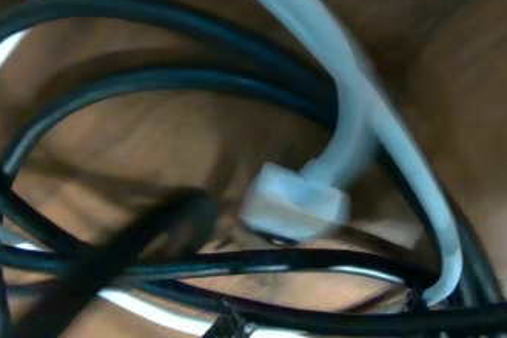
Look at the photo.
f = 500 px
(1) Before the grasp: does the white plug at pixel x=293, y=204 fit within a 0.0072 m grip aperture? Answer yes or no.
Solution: No
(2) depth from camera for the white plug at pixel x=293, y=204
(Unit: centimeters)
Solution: 8.9 cm
